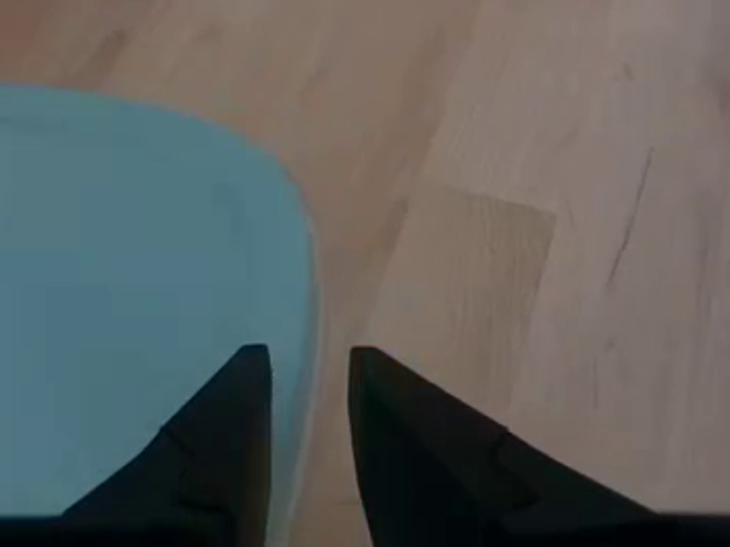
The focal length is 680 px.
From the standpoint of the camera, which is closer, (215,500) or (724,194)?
(215,500)

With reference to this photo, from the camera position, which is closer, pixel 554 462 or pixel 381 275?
pixel 554 462

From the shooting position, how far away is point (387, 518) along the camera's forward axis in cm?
8.8

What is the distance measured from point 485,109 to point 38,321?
16.2 cm

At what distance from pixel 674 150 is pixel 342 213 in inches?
4.09

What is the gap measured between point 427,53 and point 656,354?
4.98 inches

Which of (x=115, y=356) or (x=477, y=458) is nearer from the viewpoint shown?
(x=477, y=458)

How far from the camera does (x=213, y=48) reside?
0.839ft

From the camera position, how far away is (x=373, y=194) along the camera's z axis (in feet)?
0.730

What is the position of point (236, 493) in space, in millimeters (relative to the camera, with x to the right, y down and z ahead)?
(-12, 21, 63)

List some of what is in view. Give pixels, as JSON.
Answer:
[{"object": "lid", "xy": [298, 329]}]

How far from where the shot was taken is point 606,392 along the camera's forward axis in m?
0.192

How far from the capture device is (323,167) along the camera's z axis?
0.749 ft

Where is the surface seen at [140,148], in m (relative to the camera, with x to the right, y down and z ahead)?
(-0.076, -0.042, 0.220)

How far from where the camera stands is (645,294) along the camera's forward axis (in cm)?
20.4

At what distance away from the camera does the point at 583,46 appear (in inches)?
9.68

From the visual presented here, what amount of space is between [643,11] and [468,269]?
0.391 feet

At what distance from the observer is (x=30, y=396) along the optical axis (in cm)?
18.7
